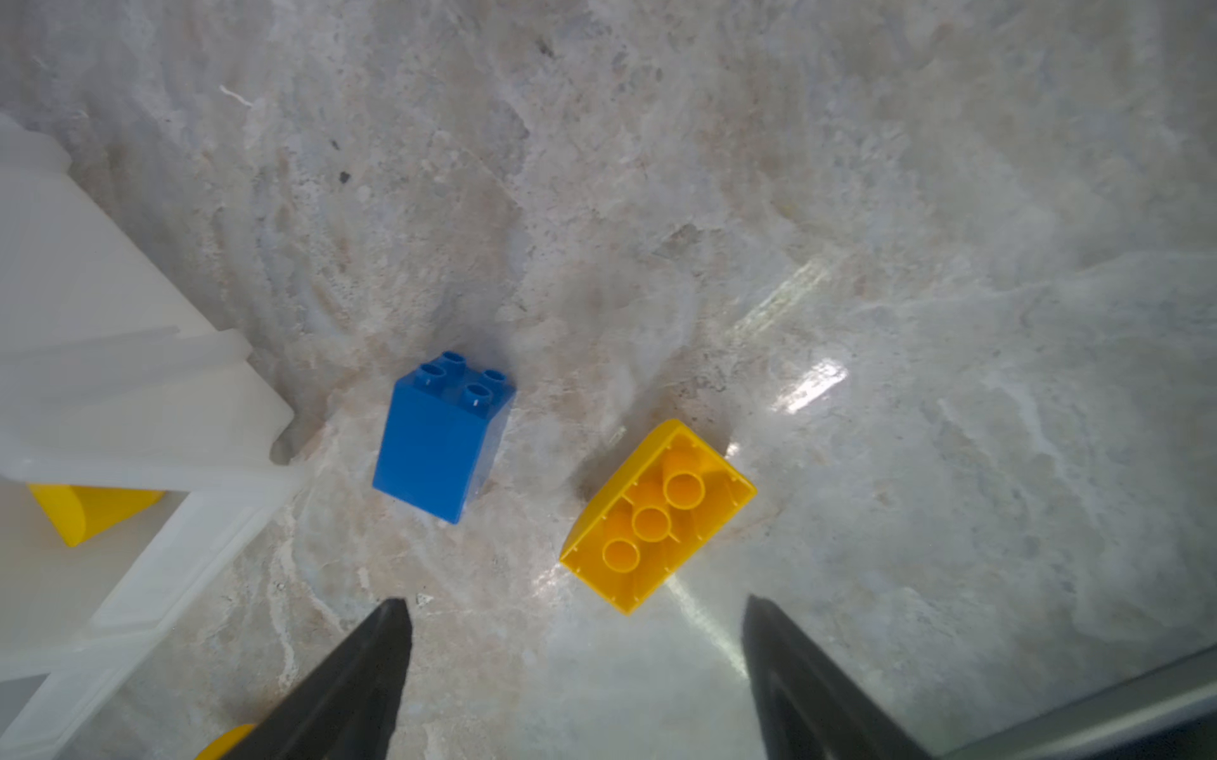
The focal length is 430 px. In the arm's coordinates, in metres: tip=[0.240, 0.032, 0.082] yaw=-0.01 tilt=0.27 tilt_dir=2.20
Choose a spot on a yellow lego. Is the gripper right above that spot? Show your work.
Yellow lego: at (674, 494)
Where the gripper would land: (614, 499)
Error right in the image ≈ 0.020 m
Error up in the image ≈ 0.004 m
Image right, in the arm's axes = (cos(yaw), sin(yaw)) = (cos(-0.01), sin(-0.01)) = (1.000, -0.010)
Image up, in the arm's axes = (-sin(yaw), cos(yaw)) = (0.010, 1.000)
Move = error right × image right + error up × image up = 0.020 × (1.000, -0.010) + 0.004 × (0.010, 1.000) = (0.020, 0.004) m
New position = tip + move = (0.240, 0.032) + (0.020, 0.004) = (0.260, 0.036) m
Length of the move = √(0.020² + 0.004²) = 0.02040 m
Lined up (within 0.02 m)? 0.02040 ≥ 0.02, so no
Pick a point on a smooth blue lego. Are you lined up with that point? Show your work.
Smooth blue lego: at (450, 405)
Where the gripper would land: (614, 499)
Error right in the image ≈ -0.049 m
Error up in the image ≈ 0.034 m
Image right, in the arm's axes = (cos(yaw), sin(yaw)) = (cos(-0.01), sin(-0.01)) = (1.000, -0.010)
Image up, in the arm's axes = (-sin(yaw), cos(yaw)) = (0.010, 1.000)
Move = error right × image right + error up × image up = -0.049 × (1.000, -0.010) + 0.034 × (0.010, 1.000) = (-0.049, 0.034) m
New position = tip + move = (0.240, 0.032) + (-0.049, 0.034) = (0.191, 0.066) m
Length of the move = √((-0.049)² + 0.034²) = 0.060 m
Lined up (within 0.02 m)? 0.060 ≥ 0.02, so no
